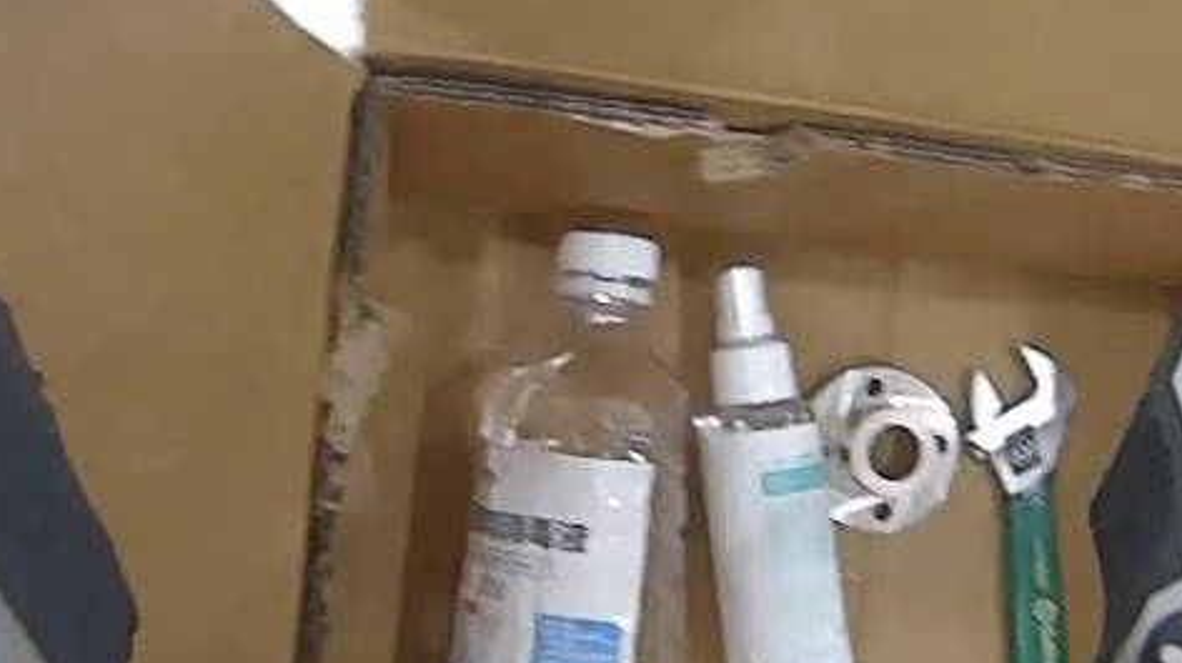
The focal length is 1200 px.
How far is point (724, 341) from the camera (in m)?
0.384
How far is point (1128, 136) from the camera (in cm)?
25.5
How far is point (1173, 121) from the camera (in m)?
0.251
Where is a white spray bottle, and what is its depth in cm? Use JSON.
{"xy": [770, 536], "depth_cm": 36.8}
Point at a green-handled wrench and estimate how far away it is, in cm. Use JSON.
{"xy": [1030, 584], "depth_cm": 40.9}
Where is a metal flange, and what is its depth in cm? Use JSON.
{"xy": [885, 449], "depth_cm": 40.9}
